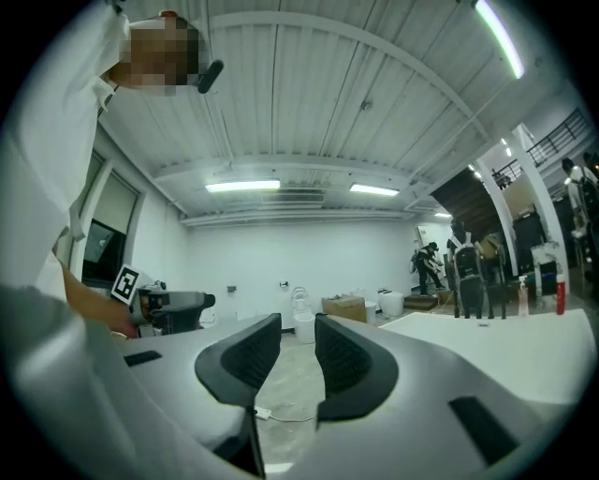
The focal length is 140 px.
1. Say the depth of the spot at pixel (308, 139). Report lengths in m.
1.691 meters
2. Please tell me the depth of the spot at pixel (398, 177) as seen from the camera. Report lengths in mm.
2256 millimeters
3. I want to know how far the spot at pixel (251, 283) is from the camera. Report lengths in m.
2.954 meters
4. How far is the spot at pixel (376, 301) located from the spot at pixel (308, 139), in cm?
380.3 centimeters
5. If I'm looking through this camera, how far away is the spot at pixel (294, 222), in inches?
134.5 inches
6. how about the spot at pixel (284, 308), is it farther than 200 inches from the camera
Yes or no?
no
